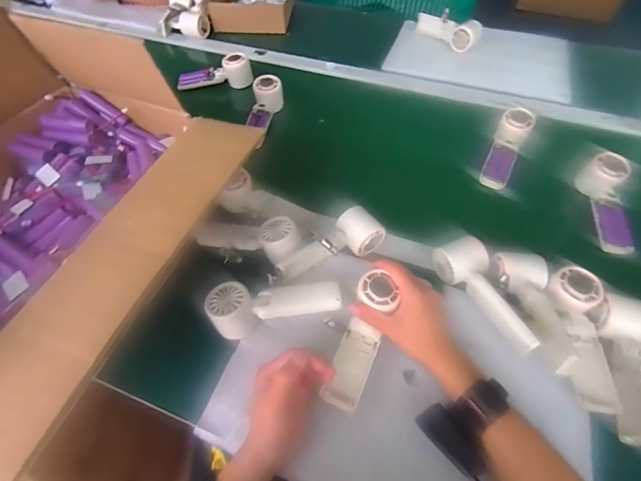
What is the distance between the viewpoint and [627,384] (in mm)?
387

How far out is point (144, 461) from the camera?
689 millimetres

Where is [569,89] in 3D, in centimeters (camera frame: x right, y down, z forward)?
(52.8, -32.0, 74.2)

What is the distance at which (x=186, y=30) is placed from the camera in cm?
90.7

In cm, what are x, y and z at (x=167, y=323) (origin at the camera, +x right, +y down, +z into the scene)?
(-22.3, 12.1, 50.9)

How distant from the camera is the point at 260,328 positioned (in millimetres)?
449

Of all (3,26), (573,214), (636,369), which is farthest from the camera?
(573,214)

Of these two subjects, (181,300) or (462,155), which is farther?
(462,155)

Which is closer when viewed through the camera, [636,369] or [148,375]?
[636,369]

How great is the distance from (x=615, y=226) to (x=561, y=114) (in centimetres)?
28.9

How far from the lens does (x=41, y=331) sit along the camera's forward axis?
325 mm

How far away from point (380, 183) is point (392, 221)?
0.098 meters

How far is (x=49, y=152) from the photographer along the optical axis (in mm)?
455

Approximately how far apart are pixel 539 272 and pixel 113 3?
1.232 meters

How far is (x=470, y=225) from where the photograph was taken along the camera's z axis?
0.789 metres

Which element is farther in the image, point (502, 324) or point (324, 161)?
point (324, 161)

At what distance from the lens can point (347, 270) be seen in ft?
1.638

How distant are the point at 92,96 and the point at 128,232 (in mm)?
247

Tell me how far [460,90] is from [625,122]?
1.024 ft

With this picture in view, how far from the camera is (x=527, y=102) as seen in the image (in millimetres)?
716

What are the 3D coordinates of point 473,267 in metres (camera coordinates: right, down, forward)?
(0.200, 0.035, 0.457)

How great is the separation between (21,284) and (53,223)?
9.5 centimetres

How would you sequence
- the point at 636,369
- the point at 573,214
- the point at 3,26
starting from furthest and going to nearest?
the point at 573,214
the point at 3,26
the point at 636,369
